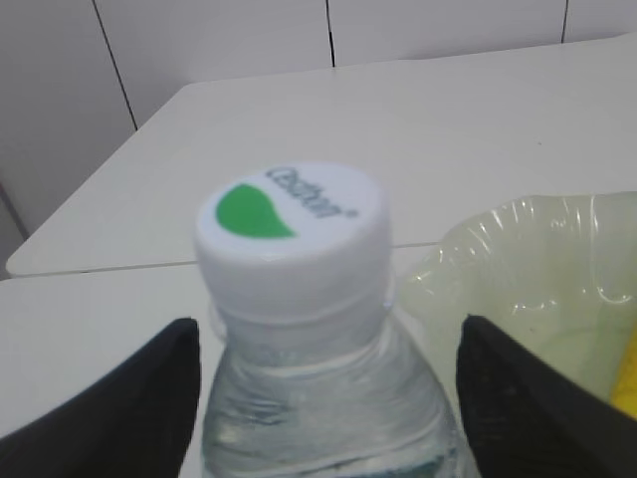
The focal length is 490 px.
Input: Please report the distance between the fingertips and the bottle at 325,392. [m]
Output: 0.040 m.
